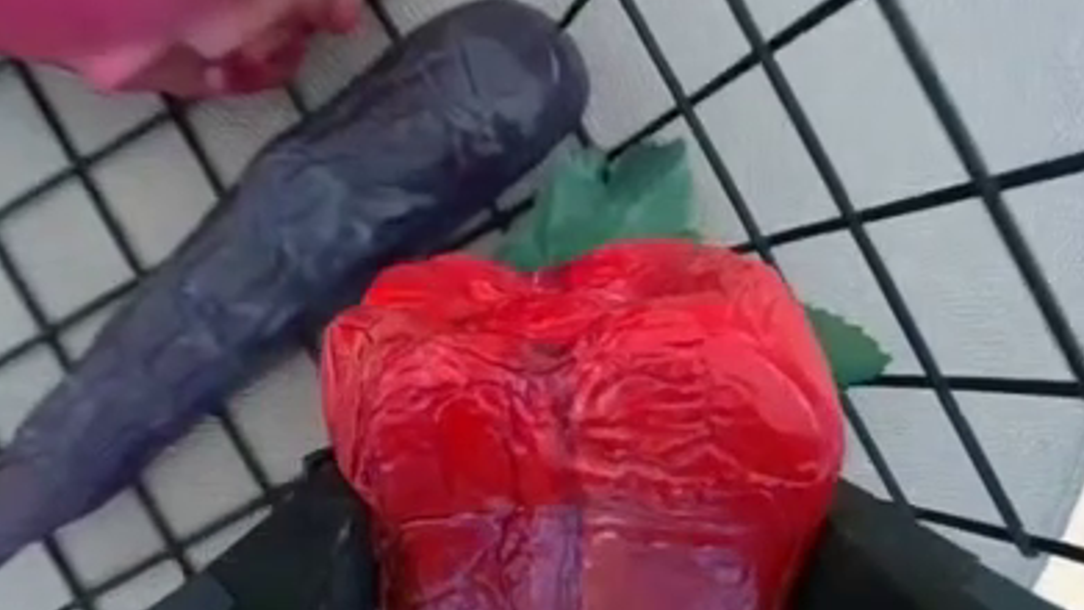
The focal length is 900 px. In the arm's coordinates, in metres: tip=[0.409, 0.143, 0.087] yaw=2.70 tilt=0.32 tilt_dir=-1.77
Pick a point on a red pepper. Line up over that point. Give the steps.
Red pepper: pixel (586, 408)
Going straight down, the gripper lands at: (552, 492)
Error right in the image ~ 0.003 m
Error up in the image ~ 0.013 m
Image right, in the arm's axes = (cos(yaw), sin(yaw)) = (cos(2.70), sin(2.70)) = (-0.904, 0.427)
Image up, in the arm's axes = (-sin(yaw), cos(yaw)) = (-0.427, -0.904)
Move = error right * image right + error up * image up = 0.003 * (-0.904, 0.427) + 0.013 * (-0.427, -0.904) = (-0.008, -0.010) m
New position = tip + move = (0.409, 0.143) + (-0.008, -0.010) = (0.401, 0.133) m
Distance to move = sqrt((-0.008)**2 + (-0.010)**2) = 0.013 m
Lined up already (within 0.02 m)? 0.013 < 0.02, so yes
